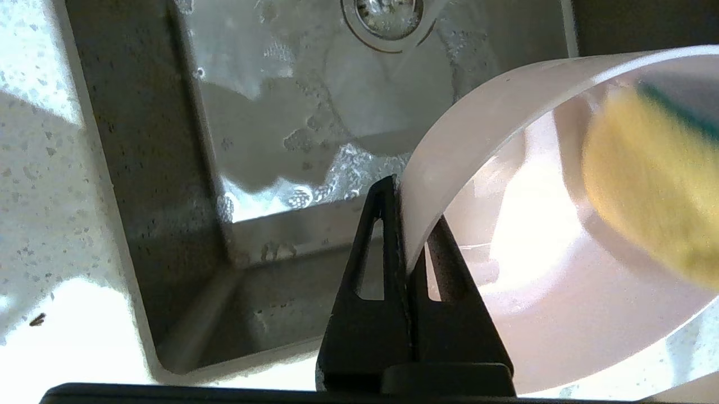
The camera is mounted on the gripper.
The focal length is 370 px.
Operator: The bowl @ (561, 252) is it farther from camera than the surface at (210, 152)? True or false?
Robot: false
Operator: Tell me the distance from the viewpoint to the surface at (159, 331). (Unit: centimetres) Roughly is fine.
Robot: 21 centimetres
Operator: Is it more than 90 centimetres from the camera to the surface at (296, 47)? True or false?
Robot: false
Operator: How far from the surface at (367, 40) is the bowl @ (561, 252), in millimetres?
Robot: 346 millimetres
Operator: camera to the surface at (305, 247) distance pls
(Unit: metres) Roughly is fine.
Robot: 0.42 metres
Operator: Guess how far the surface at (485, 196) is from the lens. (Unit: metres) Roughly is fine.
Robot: 0.17 metres
